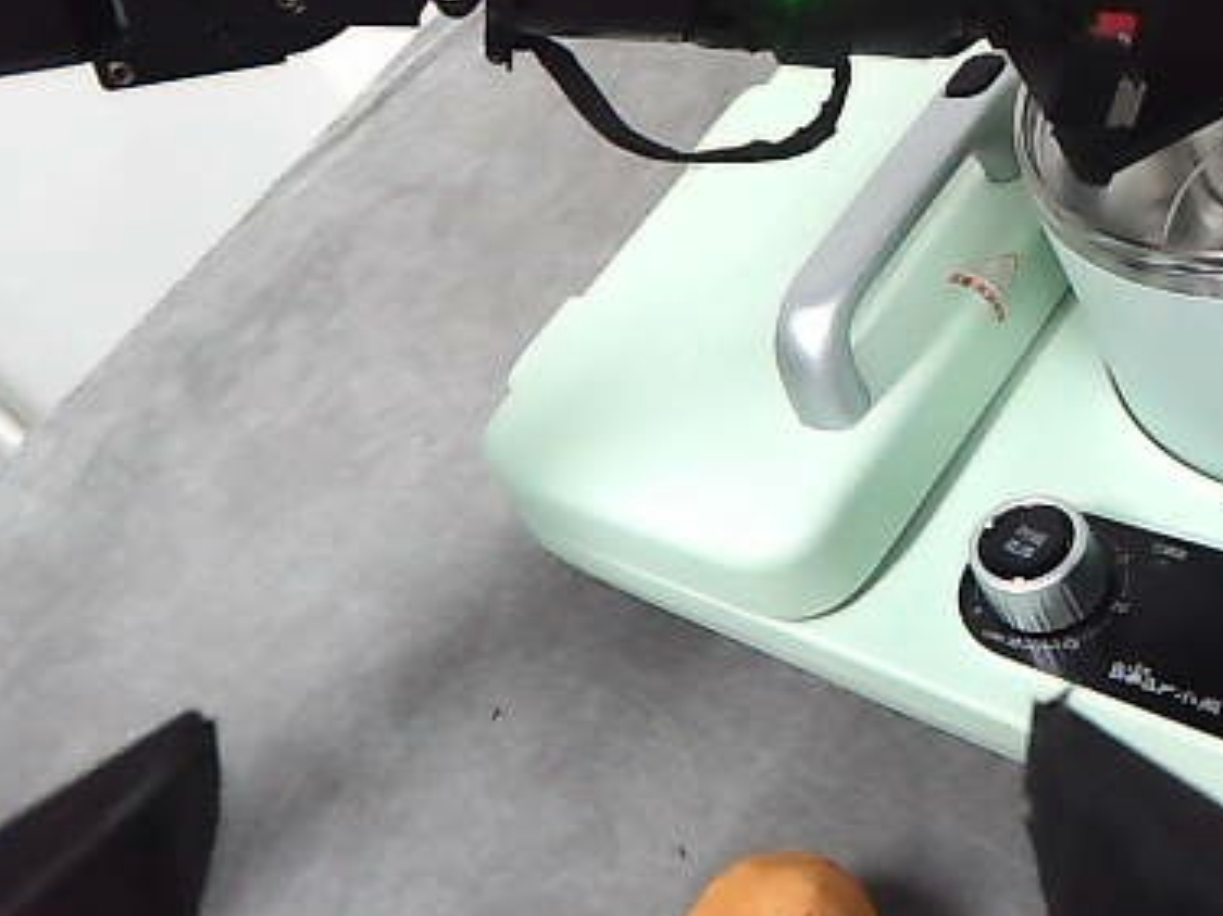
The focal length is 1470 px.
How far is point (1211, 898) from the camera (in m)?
0.089
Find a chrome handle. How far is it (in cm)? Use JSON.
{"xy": [813, 334], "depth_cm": 43.0}
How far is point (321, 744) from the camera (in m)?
0.598
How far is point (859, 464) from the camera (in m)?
0.433
